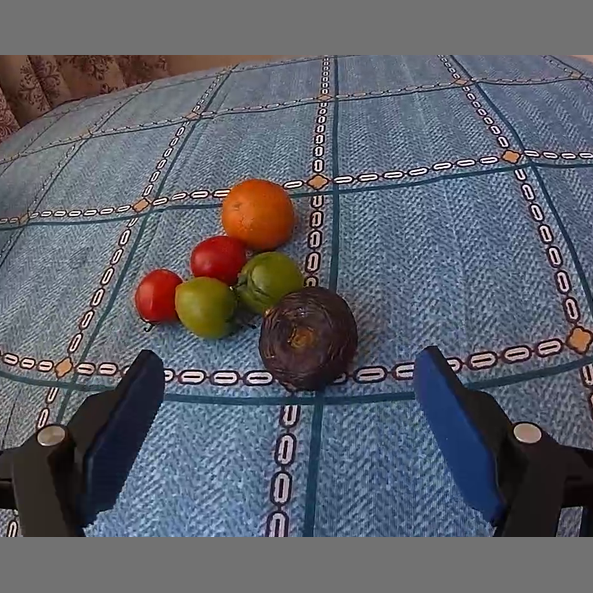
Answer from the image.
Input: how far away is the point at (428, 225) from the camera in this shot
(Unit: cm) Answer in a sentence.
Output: Its depth is about 20.3 centimeters.
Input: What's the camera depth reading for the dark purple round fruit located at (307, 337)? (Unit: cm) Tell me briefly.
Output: 15.4 centimeters from the camera.
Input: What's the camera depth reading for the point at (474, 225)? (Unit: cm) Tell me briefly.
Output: Around 19.5 centimeters.
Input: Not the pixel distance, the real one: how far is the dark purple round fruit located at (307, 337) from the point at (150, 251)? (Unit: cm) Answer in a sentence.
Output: It comes to 13.0 centimeters.
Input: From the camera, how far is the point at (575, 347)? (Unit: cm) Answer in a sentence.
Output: It's 14.1 centimeters away.
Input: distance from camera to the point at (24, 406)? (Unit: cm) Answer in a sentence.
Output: It's roughly 17.5 centimeters from the lens.
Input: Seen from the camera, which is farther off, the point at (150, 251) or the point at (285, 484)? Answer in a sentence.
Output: That would be the point at (150, 251).
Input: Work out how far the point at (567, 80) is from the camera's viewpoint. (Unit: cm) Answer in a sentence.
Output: The camera is 26.3 centimeters from the point at (567, 80).
